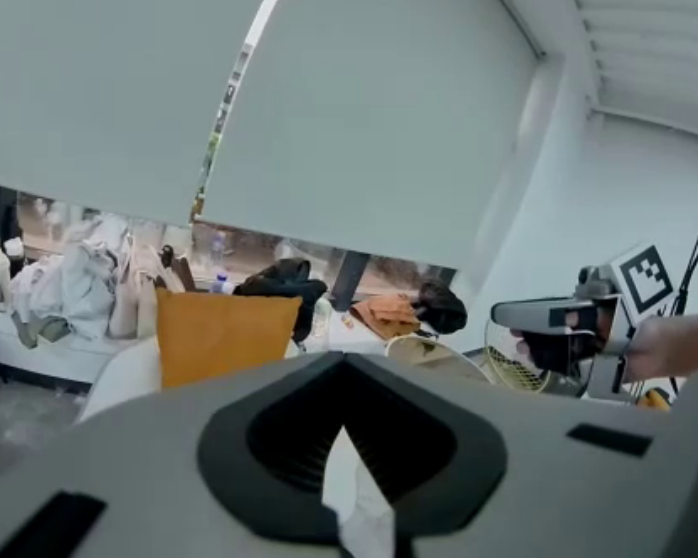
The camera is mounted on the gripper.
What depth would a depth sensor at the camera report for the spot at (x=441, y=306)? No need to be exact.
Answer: Around 63 in
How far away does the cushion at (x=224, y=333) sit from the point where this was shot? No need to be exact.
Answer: Around 24 in
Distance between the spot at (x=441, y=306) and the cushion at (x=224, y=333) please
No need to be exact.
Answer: Around 53 in
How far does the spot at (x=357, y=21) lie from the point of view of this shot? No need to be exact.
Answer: Around 27 in
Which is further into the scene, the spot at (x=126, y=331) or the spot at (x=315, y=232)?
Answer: The spot at (x=315, y=232)
